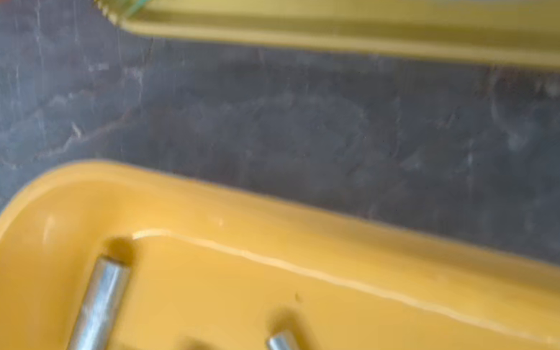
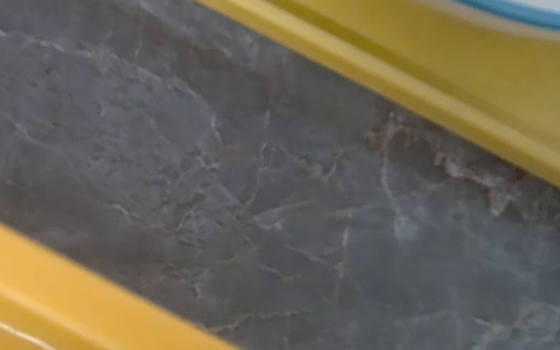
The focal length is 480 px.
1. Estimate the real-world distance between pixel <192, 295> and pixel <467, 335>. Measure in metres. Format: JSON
{"estimate_m": 0.068}
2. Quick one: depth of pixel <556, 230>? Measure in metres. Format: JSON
{"estimate_m": 0.141}
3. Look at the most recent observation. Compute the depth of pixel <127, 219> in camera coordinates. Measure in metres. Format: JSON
{"estimate_m": 0.109}
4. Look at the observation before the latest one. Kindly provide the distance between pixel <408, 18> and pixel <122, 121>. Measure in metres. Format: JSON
{"estimate_m": 0.125}
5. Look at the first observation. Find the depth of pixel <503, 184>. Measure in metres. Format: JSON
{"estimate_m": 0.200}
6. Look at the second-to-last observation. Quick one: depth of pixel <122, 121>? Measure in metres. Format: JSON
{"estimate_m": 0.229}
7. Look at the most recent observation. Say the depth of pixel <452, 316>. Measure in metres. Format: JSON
{"estimate_m": 0.129}
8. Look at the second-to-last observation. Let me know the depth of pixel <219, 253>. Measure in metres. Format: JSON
{"estimate_m": 0.206}
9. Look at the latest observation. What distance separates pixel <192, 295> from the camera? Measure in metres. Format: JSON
{"estimate_m": 0.110}
